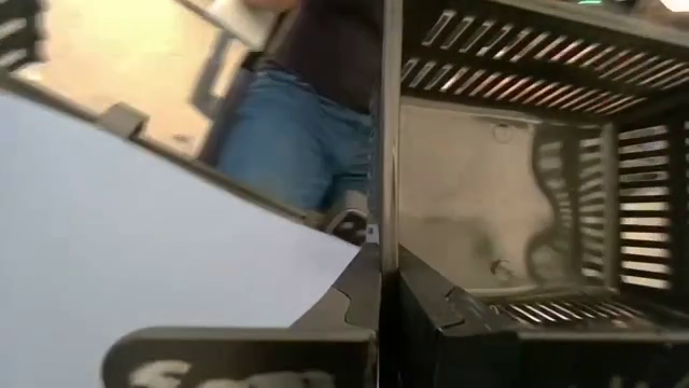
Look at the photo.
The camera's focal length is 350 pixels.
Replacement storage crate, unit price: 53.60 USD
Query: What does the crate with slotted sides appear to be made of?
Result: Plastic
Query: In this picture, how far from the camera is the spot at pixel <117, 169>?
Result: 28.1 centimetres
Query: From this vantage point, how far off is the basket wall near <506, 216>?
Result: 20.7 centimetres
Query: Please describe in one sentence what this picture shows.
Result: A close, slightly blurred view shows dark gripper jaws beside an empty dark crate with slotted sides, with a white surface on the left and a person in blue jeans in the background.
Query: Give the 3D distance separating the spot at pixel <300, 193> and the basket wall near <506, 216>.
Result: 36.5 centimetres
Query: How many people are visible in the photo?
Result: One
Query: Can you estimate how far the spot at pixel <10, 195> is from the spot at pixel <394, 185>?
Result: 26.8 centimetres
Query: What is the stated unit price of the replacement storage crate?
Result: 53.60 USD
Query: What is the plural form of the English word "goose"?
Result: Geese
